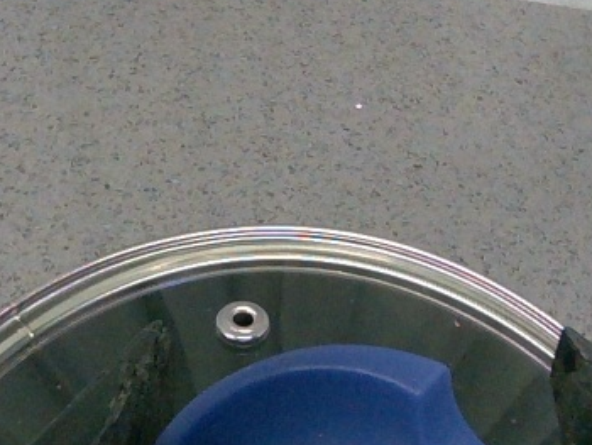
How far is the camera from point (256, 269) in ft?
0.472

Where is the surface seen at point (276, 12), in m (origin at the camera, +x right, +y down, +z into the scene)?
(-0.011, -0.114, 0.368)

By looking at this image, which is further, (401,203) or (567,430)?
(401,203)

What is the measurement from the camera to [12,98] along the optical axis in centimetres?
29.4

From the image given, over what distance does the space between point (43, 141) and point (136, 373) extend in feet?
0.718

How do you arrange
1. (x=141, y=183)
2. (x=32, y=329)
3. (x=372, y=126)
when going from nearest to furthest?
(x=32, y=329)
(x=141, y=183)
(x=372, y=126)

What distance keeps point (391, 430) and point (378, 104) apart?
0.880ft

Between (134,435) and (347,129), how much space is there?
248mm

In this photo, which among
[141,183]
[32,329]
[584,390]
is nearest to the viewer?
[584,390]

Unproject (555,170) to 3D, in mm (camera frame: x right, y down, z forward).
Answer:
(123, -25, 321)

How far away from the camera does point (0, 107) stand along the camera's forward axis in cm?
29.0

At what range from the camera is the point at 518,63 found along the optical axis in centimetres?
37.5

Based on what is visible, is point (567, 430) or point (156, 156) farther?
point (156, 156)

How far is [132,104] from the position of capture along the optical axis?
30.4 centimetres

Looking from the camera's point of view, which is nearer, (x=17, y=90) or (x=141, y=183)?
(x=141, y=183)

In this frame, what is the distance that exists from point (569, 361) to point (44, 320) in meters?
0.093

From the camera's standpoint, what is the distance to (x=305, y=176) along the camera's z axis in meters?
0.291

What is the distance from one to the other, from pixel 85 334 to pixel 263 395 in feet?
0.218

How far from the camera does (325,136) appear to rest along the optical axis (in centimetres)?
31.0

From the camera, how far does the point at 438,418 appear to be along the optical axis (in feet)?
0.251

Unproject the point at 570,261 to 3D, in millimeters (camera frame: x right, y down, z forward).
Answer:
(116, 16, 284)

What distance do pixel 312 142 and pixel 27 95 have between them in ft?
0.418

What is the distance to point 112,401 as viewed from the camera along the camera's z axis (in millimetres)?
81
